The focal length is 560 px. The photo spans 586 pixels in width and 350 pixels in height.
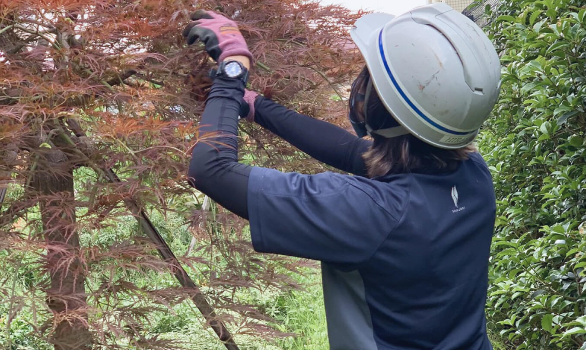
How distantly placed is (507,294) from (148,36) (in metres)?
2.04

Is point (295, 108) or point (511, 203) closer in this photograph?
point (295, 108)

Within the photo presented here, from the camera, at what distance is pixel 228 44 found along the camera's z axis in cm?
150

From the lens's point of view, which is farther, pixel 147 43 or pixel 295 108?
pixel 295 108

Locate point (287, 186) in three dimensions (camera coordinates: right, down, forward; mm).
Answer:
(-14, 27, 1306)

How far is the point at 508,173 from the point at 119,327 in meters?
2.40

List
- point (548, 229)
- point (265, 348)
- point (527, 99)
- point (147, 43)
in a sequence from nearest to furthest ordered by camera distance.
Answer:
point (147, 43)
point (548, 229)
point (527, 99)
point (265, 348)

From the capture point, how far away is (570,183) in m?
2.34

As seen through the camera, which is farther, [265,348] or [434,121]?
[265,348]

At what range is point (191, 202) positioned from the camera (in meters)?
3.08

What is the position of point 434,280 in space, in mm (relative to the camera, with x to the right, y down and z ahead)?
(350, 261, 1391)

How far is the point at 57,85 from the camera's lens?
137 centimetres

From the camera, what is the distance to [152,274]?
86.0 inches

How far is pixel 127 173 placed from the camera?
1626 mm

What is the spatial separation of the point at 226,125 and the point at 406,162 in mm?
457

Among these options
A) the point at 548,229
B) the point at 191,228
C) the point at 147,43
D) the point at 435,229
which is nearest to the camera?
the point at 435,229

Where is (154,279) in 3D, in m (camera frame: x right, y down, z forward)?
(-0.54, 0.41, 2.21)

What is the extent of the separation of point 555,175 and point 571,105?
0.41 metres

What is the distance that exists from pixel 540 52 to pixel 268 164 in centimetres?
132

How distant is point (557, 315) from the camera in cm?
228

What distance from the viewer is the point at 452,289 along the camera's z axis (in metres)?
1.42

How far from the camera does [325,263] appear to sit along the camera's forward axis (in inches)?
56.1

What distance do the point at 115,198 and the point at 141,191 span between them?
0.23ft
